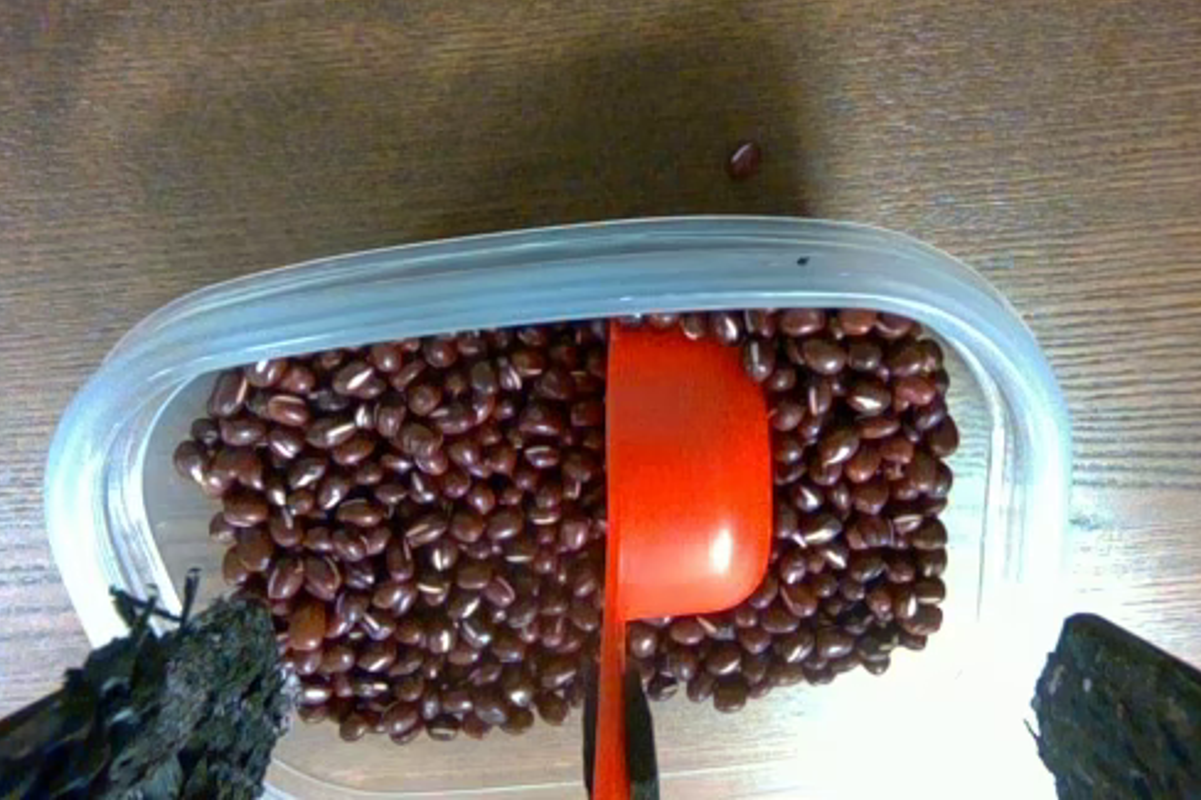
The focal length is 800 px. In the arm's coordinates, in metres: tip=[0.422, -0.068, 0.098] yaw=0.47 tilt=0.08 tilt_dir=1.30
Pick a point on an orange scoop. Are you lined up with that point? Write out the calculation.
Orange scoop: pixel (687, 404)
Going straight down, the gripper lands at: (659, 473)
Error right in the image ≈ 0.005 m
Error up in the image ≈ 0.008 m
Image right, in the arm's axes = (cos(yaw), sin(yaw)) = (cos(0.47), sin(0.47)) = (0.892, 0.453)
Image up, in the arm's axes = (-sin(yaw), cos(yaw)) = (-0.453, 0.892)
Move = error right · image right + error up · image up = 0.005 · (0.892, 0.453) + 0.008 · (-0.453, 0.892) = (0.001, 0.009) m
Target = tip + move = (0.422, -0.068) + (0.001, 0.009) = (0.423, -0.059) m
Length of the move = √(0.001² + 0.009²) = 0.009 m
Lined up (within 0.02 m)? 0.009 < 0.02, so yes
